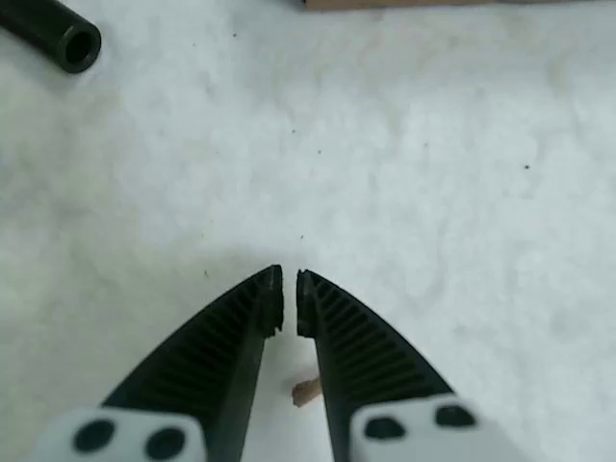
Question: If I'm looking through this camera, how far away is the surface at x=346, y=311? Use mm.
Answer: I'd say 113 mm.

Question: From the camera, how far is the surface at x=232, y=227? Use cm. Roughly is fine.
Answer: Around 14 cm.

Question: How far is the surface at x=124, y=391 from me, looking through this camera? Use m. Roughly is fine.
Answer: Approximately 0.09 m.

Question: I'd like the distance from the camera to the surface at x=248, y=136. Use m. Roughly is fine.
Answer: I'd say 0.14 m.

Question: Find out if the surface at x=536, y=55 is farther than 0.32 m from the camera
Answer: Nope.

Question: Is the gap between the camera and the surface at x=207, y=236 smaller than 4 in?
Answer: Nope.

